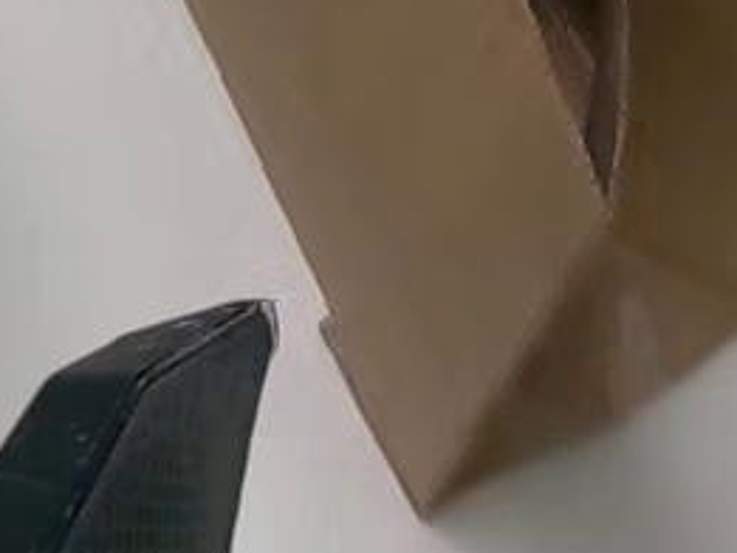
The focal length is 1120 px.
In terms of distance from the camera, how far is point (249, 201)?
0.979ft

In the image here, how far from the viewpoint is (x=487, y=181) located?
0.187m

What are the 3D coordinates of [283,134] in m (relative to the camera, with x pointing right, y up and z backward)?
(-0.020, 0.035, -0.281)

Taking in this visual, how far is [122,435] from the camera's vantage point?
7.4 centimetres

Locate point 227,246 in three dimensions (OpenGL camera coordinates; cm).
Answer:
(-3.5, 0.8, -29.3)

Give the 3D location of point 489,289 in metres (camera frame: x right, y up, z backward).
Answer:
(0.021, -0.002, -0.195)

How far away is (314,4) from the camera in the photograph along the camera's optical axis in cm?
24.0

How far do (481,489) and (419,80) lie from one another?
0.103m

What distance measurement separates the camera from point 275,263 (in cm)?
28.9

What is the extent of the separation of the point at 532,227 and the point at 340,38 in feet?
0.251

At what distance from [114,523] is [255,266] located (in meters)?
0.218

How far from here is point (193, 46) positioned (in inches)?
12.56

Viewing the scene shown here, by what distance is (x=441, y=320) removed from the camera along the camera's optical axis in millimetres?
216

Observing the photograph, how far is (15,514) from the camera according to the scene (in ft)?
0.227

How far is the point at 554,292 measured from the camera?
176 millimetres
